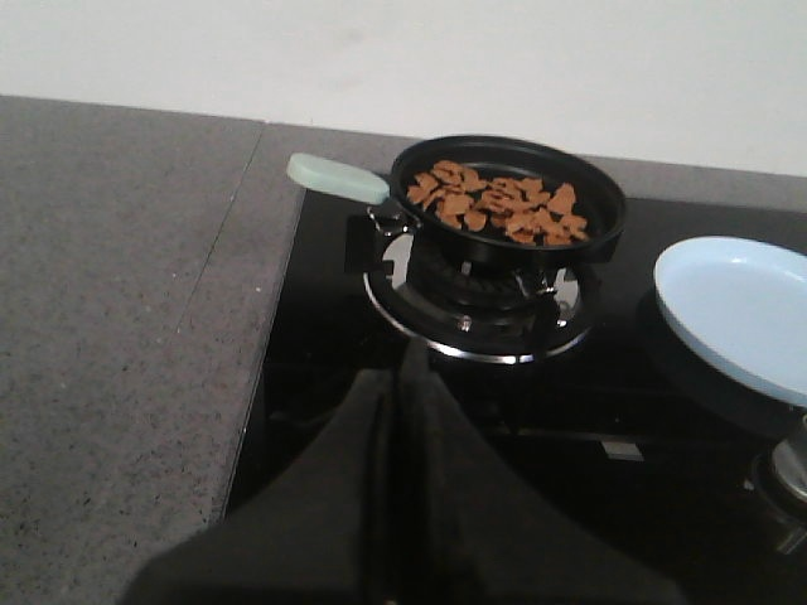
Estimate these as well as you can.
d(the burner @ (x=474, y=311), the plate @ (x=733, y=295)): 21.5 centimetres.
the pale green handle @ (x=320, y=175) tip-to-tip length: 6.2 centimetres.
